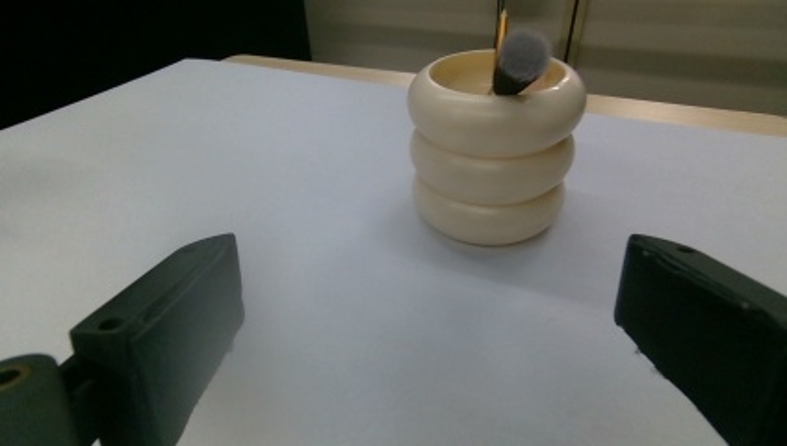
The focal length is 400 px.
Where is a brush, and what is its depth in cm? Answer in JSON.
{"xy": [526, 51], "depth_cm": 18.2}
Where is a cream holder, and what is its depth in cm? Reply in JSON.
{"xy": [492, 142], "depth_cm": 21.0}
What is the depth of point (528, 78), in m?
0.185
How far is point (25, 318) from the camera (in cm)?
24.0
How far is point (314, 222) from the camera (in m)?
0.294
